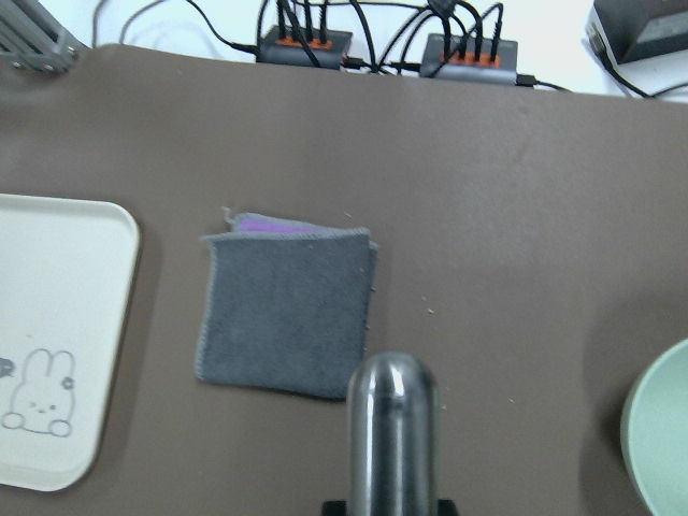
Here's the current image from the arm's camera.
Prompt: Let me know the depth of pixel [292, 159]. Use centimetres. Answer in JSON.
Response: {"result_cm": 41.0}

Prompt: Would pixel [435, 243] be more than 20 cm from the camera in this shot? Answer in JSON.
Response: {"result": true}

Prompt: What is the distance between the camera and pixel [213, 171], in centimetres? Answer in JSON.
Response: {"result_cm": 41.6}

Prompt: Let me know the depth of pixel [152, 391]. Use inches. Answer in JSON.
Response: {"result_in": 14.9}

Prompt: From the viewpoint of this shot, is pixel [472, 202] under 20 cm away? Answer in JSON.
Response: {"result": false}

